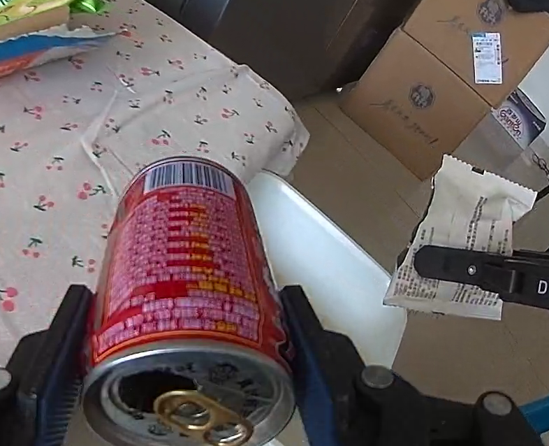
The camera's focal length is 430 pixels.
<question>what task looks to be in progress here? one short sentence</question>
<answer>A gripper is holding an opened drink can near a white container, probably to drop it in.</answer>
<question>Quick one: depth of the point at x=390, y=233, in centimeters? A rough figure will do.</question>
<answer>97 cm</answer>
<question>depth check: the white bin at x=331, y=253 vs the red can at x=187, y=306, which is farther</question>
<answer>the white bin</answer>
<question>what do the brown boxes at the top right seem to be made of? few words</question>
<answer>Cardboard</answer>
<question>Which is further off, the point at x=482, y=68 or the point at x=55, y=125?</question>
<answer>the point at x=482, y=68</answer>
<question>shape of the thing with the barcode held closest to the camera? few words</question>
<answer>Cylindrical</answer>
